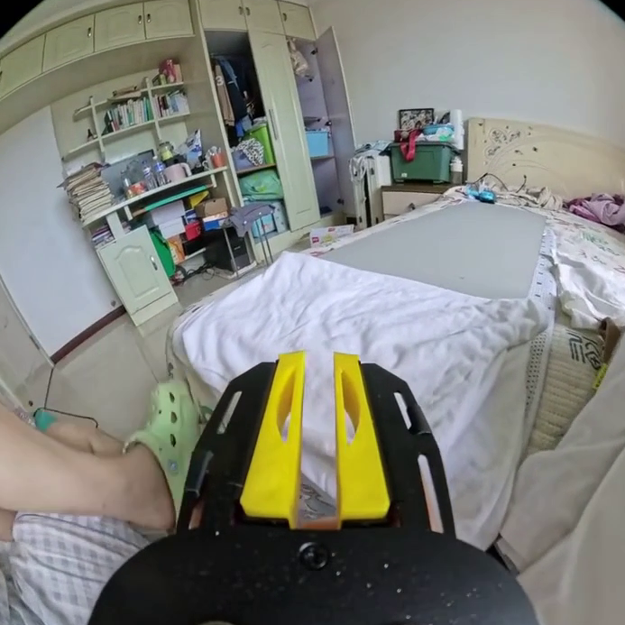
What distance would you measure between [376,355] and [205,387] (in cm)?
25.7

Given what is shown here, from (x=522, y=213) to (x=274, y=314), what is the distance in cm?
130.4

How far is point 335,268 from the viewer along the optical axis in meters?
0.533

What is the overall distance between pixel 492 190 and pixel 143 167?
95.02 inches

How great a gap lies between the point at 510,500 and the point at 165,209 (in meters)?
2.432

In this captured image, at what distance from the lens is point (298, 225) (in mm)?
2513

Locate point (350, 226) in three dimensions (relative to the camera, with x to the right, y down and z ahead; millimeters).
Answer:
(316, -734, 2135)

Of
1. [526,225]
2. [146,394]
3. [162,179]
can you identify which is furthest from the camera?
[162,179]

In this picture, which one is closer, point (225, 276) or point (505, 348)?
point (505, 348)

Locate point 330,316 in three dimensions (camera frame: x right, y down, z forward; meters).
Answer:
(0.028, 0.005, 0.393)

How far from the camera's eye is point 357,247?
27.36 inches

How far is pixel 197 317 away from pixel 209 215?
1.870 metres

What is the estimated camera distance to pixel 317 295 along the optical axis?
456 millimetres

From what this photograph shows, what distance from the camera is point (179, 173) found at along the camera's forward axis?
1.711 m

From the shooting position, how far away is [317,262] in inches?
22.34

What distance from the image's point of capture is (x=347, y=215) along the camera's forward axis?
2832 millimetres

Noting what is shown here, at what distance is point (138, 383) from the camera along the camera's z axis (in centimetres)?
114.6

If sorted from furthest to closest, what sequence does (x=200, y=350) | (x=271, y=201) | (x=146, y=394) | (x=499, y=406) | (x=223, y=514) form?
(x=271, y=201) > (x=146, y=394) > (x=200, y=350) > (x=499, y=406) > (x=223, y=514)

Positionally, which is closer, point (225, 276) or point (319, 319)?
point (319, 319)

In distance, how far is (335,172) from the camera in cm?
270.3

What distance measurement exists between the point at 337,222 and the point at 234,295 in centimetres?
257.0

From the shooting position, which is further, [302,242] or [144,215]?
[302,242]

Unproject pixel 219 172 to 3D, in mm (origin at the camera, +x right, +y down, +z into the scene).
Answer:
(-753, -1179, 1916)
